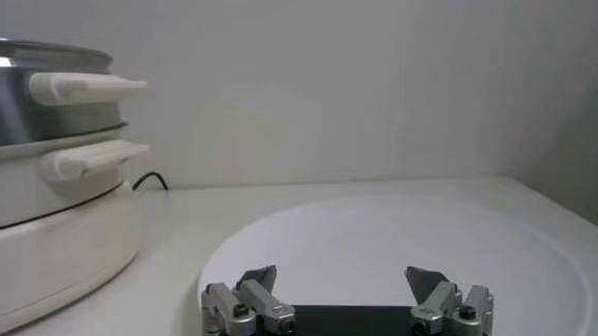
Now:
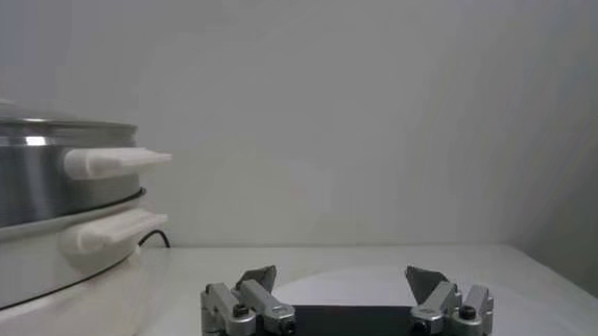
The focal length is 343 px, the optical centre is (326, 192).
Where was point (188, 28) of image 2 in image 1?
out of view
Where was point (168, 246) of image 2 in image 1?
[166, 189]
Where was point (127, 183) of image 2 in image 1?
[105, 112]
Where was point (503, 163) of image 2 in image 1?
[502, 92]
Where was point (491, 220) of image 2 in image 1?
[488, 153]
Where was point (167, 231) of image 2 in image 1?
[164, 173]
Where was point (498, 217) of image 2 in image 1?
[495, 150]
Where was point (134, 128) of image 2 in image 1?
[107, 56]
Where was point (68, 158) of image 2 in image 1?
[32, 80]
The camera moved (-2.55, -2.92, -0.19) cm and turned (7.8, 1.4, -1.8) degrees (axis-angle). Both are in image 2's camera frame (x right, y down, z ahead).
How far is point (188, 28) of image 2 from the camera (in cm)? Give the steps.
Match in image 1: out of view, so can't triangulate
Estimated depth ≈ 59.5 cm
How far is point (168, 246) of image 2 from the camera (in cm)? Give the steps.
Match in image 1: (166, 189)
Lens distortion: small
With the camera's turn undone = (166, 189) rotated by (-7.8, -1.4, 1.8) degrees = (154, 231)
Parallax in y = 231 - 246 = -15 px
Pixels from centre = 231 - 192 = 39 px
Depth = (focal length * move down - pixels from centre * move ahead) / parallax = (343 * (-2.92) - 39 * (-0.19)) / (-15) = (-1001.56 - (-7.41)) / (-15) = -994.15 / (-15) = 66.3 cm
